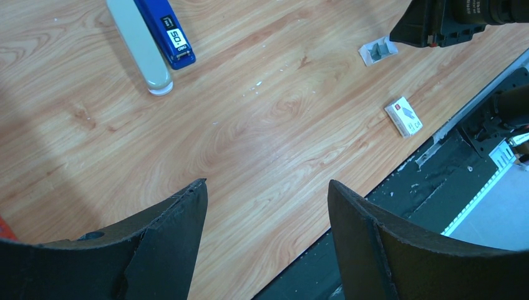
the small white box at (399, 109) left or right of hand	right
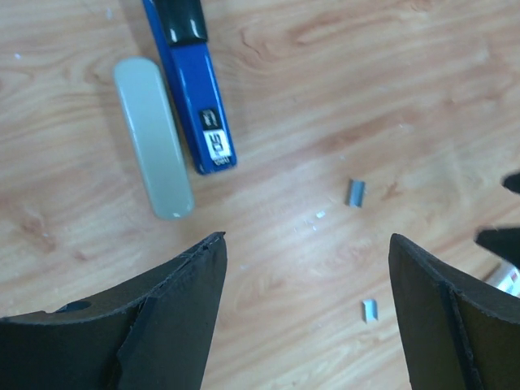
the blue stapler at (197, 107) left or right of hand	left
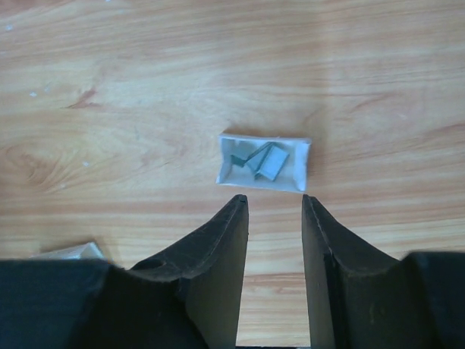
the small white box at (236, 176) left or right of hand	left
